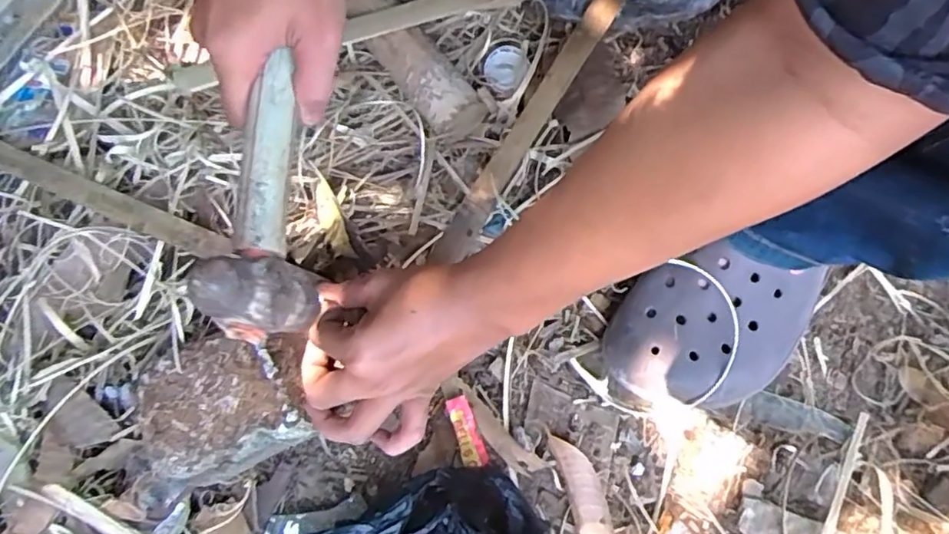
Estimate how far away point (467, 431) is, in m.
0.430
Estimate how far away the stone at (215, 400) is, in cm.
41.2
